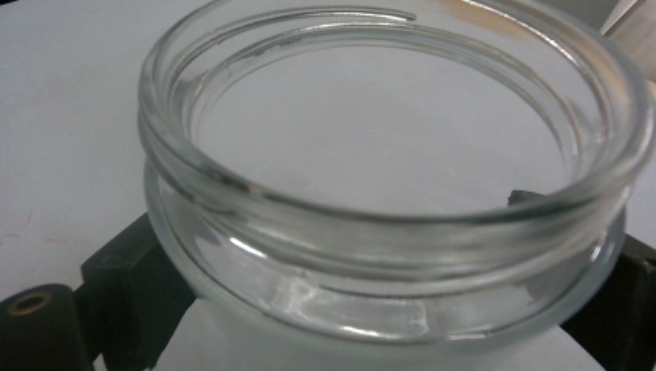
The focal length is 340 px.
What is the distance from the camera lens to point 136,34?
0.262 meters

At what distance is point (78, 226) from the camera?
15.8cm

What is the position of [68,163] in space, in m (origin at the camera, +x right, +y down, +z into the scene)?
(-0.141, -0.013, 0.182)

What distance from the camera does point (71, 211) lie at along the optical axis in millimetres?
163

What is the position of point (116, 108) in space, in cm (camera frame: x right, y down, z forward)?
(-13.2, -4.9, 21.0)

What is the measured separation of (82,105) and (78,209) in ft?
0.277

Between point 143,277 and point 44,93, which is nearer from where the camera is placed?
point 143,277

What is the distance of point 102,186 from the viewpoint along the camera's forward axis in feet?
0.566

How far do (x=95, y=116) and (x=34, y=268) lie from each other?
0.328 feet

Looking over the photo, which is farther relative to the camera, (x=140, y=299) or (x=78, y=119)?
(x=78, y=119)

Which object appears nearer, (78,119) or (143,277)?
(143,277)

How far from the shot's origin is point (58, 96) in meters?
0.216

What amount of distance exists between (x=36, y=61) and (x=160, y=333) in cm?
27.2

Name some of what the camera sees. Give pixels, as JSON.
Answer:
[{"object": "clear glass jar", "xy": [387, 178]}]

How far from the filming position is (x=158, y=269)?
0.069m

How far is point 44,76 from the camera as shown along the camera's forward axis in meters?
0.228

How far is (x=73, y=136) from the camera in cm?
19.5

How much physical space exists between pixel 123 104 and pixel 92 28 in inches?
4.31
